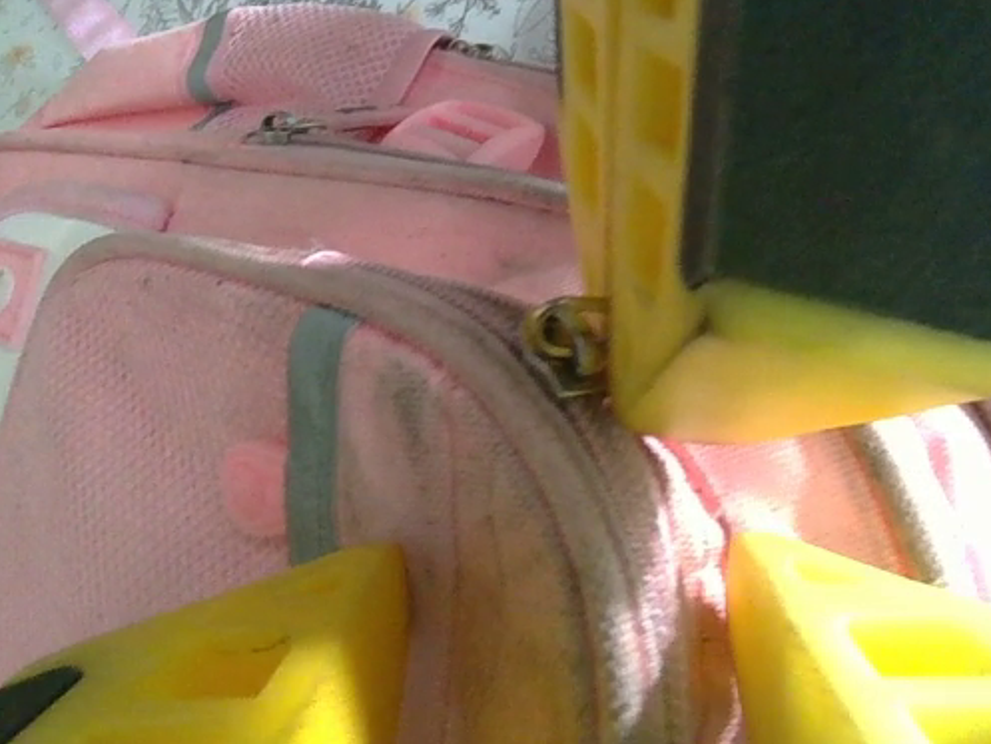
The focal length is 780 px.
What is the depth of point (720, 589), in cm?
9.1
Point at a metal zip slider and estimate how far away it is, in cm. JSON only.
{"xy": [561, 332], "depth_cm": 8.6}
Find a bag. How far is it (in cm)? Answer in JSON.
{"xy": [220, 302], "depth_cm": 11.4}
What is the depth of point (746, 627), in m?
0.083
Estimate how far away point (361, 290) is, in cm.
9.9
